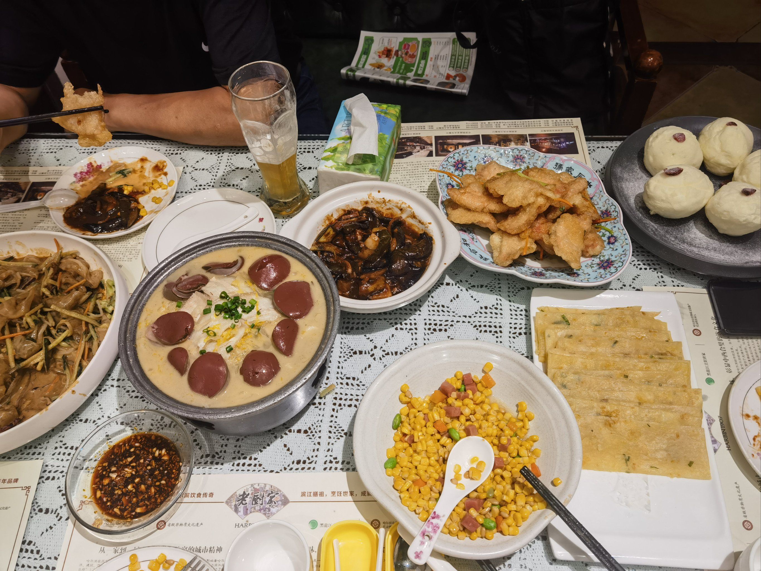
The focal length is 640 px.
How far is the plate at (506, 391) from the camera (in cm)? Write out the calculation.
Edges: (353, 449), (582, 449)
Physical span ~ 24.5 cm
Span in pixels = 582 - 353 = 229 px
Depth = focal length * physical span / span in pixels = 640 * 24.5 / 229 = 68.5 cm
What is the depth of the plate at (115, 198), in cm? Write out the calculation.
Edges: (50, 215), (176, 172)
Physical span ~ 19.4 cm
Span in pixels = sqrt((176 - 50)**2 + (215 - 172)**2) = 133 px
Depth = focal length * physical span / span in pixels = 640 * 19.4 / 133 = 93.4 cm
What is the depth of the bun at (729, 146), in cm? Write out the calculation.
Edges: (725, 117), (725, 175)
Physical span ~ 8.3 cm
Span in pixels = 175 - 117 = 58 px
Depth = focal length * physical span / span in pixels = 640 * 8.3 / 58 = 91.6 cm
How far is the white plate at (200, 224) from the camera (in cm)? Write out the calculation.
Edges: (141, 248), (271, 210)
Physical span ~ 18.5 cm
Span in pixels = sqrt((271 - 141)**2 + (248 - 210)**2) = 135 px
Depth = focal length * physical span / span in pixels = 640 * 18.5 / 135 = 87.7 cm
